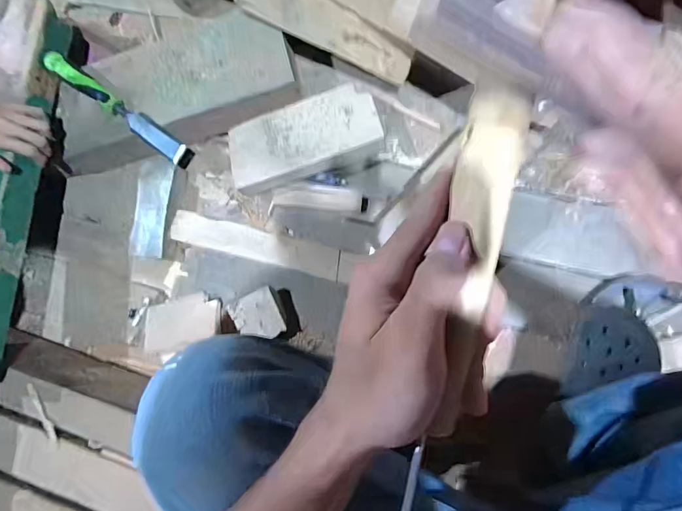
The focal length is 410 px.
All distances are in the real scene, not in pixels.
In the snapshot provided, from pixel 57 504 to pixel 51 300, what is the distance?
1.148ft

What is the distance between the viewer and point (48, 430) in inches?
24.58

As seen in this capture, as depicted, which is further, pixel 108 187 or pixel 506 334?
pixel 108 187

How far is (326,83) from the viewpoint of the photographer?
72.1 centimetres

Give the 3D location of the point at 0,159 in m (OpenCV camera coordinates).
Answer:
(-0.496, -0.139, 0.650)

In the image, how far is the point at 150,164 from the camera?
0.73m

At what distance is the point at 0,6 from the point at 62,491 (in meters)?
0.77

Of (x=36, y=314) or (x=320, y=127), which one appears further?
(x=36, y=314)

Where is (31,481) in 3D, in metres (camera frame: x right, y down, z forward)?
(-0.456, 0.337, 0.623)

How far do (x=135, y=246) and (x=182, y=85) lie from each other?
275mm

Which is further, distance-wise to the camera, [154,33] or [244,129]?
[154,33]

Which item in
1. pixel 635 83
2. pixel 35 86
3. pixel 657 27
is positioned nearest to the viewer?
pixel 635 83

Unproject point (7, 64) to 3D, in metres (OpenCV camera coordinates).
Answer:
(-0.505, -0.289, 0.684)

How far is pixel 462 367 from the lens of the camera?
175 mm

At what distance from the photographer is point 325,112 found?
0.67 m

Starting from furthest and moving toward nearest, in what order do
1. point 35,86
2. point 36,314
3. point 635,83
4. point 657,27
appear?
1. point 36,314
2. point 35,86
3. point 657,27
4. point 635,83

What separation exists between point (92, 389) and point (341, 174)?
52.8 centimetres

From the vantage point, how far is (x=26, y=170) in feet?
2.20

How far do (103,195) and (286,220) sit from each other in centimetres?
36.8

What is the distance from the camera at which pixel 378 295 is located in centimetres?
17.1

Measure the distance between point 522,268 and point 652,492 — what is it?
36.5 cm

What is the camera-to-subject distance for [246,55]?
0.69 m

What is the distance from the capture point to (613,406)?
16.71 inches
